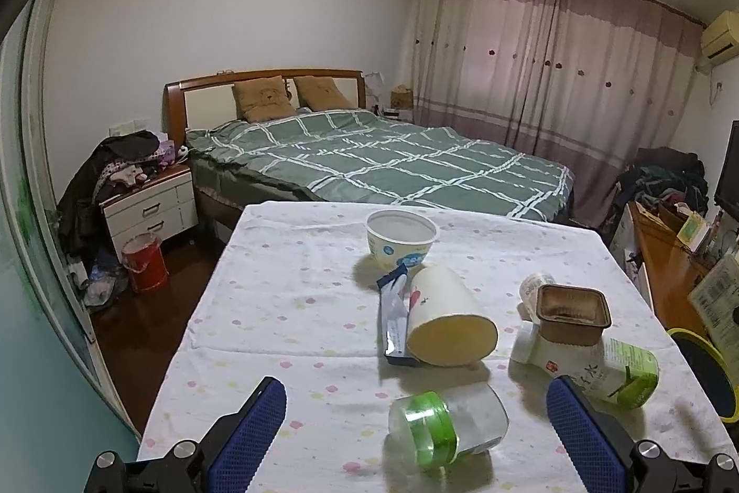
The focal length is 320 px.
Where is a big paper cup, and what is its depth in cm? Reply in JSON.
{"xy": [448, 332], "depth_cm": 26.4}
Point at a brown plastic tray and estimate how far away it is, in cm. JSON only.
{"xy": [582, 320], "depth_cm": 26.2}
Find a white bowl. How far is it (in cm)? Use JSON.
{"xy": [402, 244], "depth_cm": 35.9}
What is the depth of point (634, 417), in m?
0.253
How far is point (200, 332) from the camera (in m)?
0.273
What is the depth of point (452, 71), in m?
2.737
